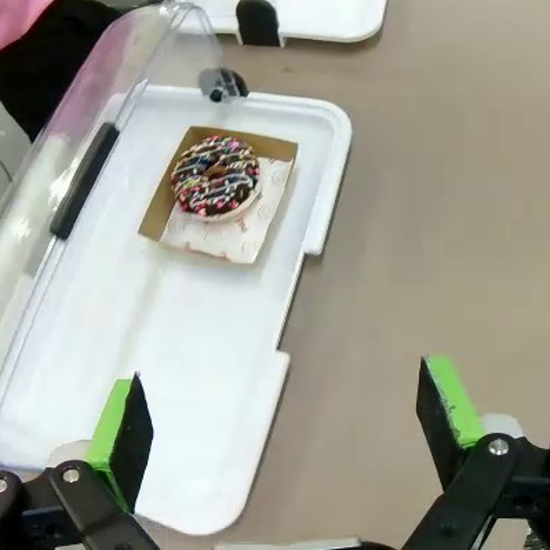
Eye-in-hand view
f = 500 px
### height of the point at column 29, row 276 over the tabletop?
18.9 centimeters

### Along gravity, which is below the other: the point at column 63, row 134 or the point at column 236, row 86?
The point at column 236, row 86

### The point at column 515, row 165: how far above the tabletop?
0.0 centimeters

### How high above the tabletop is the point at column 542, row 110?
0.0 centimeters

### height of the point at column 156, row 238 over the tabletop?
2.4 centimeters

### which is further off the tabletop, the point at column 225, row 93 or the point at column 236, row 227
The point at column 225, row 93

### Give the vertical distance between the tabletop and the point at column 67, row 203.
19.7 centimeters

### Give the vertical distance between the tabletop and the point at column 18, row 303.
18.7 centimeters

